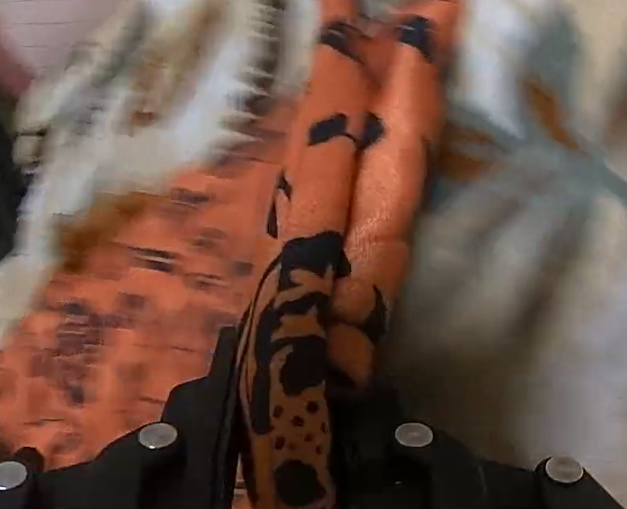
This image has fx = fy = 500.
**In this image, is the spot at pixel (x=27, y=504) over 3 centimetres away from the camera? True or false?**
true

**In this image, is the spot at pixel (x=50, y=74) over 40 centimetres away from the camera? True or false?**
true

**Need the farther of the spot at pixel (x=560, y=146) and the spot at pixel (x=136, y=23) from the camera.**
spot at pixel (x=136, y=23)

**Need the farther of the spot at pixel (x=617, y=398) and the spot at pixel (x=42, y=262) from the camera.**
spot at pixel (x=42, y=262)

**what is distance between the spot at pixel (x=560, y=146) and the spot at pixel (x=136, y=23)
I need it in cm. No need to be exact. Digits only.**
48

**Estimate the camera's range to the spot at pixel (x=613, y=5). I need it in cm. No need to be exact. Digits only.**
17

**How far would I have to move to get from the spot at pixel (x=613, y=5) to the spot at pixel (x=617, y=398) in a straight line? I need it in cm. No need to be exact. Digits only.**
16

